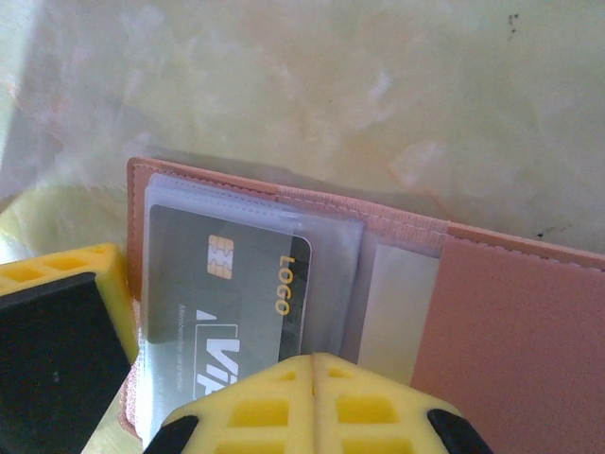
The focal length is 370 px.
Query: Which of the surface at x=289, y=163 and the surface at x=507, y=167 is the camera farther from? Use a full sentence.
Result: In this photo, of the surface at x=289, y=163 and the surface at x=507, y=167, the more distant one is the surface at x=289, y=163.
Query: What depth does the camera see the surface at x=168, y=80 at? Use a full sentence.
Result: Relative to the camera, the surface at x=168, y=80 sits at a depth of 4.5 in.
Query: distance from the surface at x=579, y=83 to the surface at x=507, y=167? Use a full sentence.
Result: The distance separating the surface at x=579, y=83 and the surface at x=507, y=167 is roughly 0.8 in.
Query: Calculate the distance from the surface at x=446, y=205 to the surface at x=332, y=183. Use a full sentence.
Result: From the surface at x=446, y=205 to the surface at x=332, y=183 it is 1.1 in.
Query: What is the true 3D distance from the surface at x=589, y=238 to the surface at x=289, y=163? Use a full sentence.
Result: Measured point to point, the surface at x=589, y=238 and the surface at x=289, y=163 are 2.7 in apart.
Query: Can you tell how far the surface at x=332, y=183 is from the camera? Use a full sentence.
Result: The z-distance from the camera to the surface at x=332, y=183 is 3.7 in.
